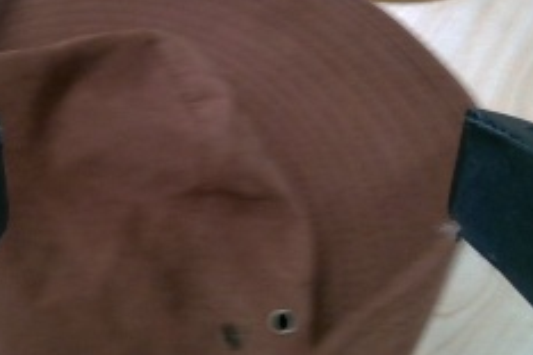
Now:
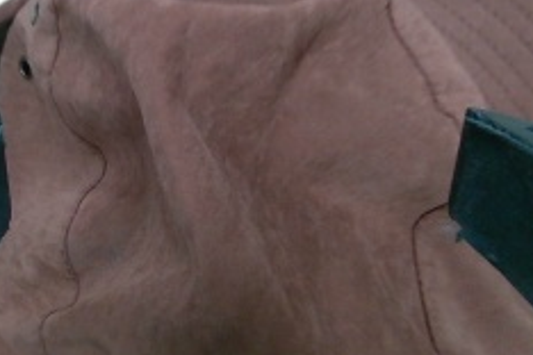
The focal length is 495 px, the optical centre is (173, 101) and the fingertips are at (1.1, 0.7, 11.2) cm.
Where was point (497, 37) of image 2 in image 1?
[305, 60]
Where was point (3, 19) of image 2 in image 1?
out of view
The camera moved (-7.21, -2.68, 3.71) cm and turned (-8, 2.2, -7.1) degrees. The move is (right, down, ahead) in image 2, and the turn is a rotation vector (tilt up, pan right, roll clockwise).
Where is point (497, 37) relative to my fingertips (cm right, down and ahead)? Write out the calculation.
Same point in image 1: (305, 60)
Lens distortion: small
Without the rotation = (305, 60) rotated by (8, -2.2, 7.1) degrees = (296, 6)
Shift in x = 296 - 497 = -201 px
Pixels from centre = 296 - 173 = 123 px
Depth = (focal length * move right - pixels from centre * move ahead) / shift = (495 * (-7.21) - 123 * 3.71) / (-201) = (-3568.95 - 456.33) / (-201) = -4025.28 / (-201) = 20.0 cm
Right of the camera: about 13.3 cm
Down from the camera: about -2.6 cm
Offset = (right, down, depth) - fingertips = (13.3, -2.6, 20.0) - (1.1, 0.7, 11.2) = (12.2, -3.3, 8.8) cm
Would the fingertips close on that exact spot? no
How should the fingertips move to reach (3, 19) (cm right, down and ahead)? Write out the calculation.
Same point in image 1: out of view, so can't triangulate
Depth: about 18.3 cm
Right of the camera = (x - centre x) * depth / focal length = (3 - 173) * 18.3 / 495 = -6.3 cm
Down from the camera = (y - centre y) * depth / focal length = (19 - 101) * 18.3 / 495 = -3.0 cm
Offset = (right, down, depth) - fingertips = (-6.3, -3.0, 18.3) - (1.1, 0.7, 11.2) = (-7.4, -3.7, 7.1) cm
Would the fingertips close on that exact spot? no
